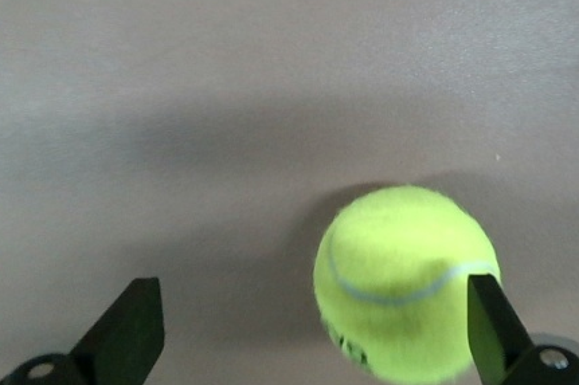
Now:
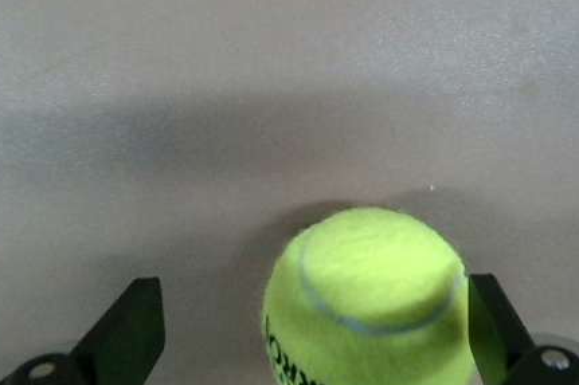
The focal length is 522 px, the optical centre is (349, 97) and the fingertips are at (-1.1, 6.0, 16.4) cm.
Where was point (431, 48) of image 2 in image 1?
[495, 33]
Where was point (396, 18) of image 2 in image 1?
[463, 6]
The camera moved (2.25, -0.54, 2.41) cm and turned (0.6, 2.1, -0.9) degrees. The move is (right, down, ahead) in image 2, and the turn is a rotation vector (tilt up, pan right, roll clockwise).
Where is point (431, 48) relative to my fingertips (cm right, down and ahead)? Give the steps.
Match in image 1: (495, 33)
Lens distortion: small
With the camera's turn undone = (495, 33) rotated by (-0.6, -2.1, 0.9) degrees = (475, 41)
Disparity in x = 475 - 431 = 44 px
Pixels from centre = 475 - 349 = 126 px
Depth = (focal length × move right - pixels from centre × move ahead) / disparity = (522 × 2.25 - 126 × 2.41) / 44 = (1174.5 - 303.66) / 44 = 870.84 / 44 = 19.8 cm
Right of the camera = (x - centre x) × depth / focal length = (431 - 349) × 19.8 / 522 = 3.1 cm
Down from the camera = (y - centre y) × depth / focal length = (48 - 97) × 19.8 / 522 = -1.9 cm
From the fingertips = (right, down, depth) - fingertips = (3.1, -1.9, 19.8) - (-1.1, 6.0, 16.4) = (4.2, -7.9, 3.4) cm
Between the fingers? no
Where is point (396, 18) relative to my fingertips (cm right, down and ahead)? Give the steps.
Match in image 1: (463, 6)
Lens distortion: small
With the camera's turn undone = (463, 6) rotated by (-0.6, -2.1, 0.9) degrees = (444, 14)
Disparity in x = 444 - 396 = 48 px
Pixels from centre = 444 - 349 = 95 px
Depth = (focal length × move right - pixels from centre × move ahead) / disparity = (522 × 2.25 - 95 × 2.41) / 48 = (1174.5 - 228.95) / 48 = 945.55 / 48 = 19.7 cm
Right of the camera = (x - centre x) × depth / focal length = (396 - 349) × 19.7 / 522 = 1.8 cm
Down from the camera = (y - centre y) × depth / focal length = (18 - 97) × 19.7 / 522 = -3.0 cm
From the fingertips = (right, down, depth) - fingertips = (1.8, -3.0, 19.7) - (-1.1, 6.0, 16.4) = (2.9, -9.0, 3.3) cm
Between the fingers? no
